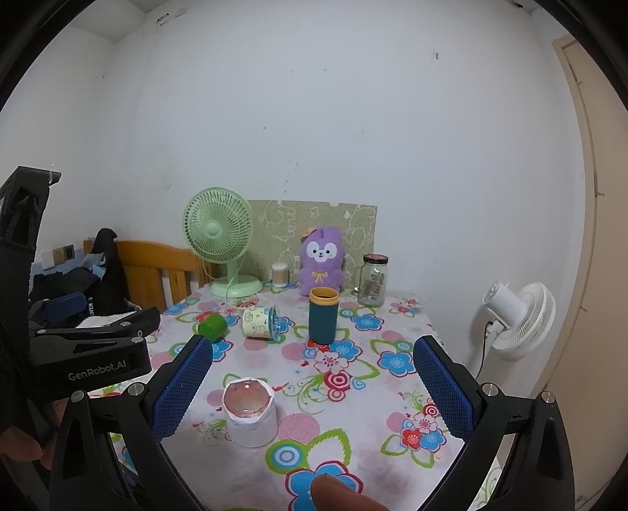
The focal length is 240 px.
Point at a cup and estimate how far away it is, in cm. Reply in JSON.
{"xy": [324, 298], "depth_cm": 45.7}
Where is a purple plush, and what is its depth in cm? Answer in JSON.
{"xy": [321, 249], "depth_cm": 73.1}
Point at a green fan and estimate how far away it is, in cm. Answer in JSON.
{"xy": [216, 217], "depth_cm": 60.6}
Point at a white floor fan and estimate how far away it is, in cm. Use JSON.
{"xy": [509, 307], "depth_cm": 57.4}
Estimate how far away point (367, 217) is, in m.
0.760
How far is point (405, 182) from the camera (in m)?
0.713
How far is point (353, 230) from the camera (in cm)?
77.6
